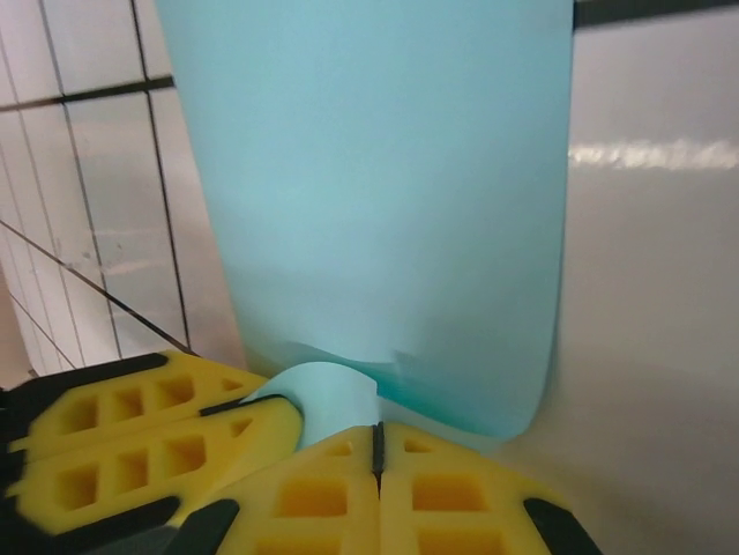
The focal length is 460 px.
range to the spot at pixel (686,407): 6 centimeters
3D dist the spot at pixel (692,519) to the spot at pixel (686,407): 2 centimeters
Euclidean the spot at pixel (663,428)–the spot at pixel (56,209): 33 centimeters
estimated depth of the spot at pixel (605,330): 7 centimeters
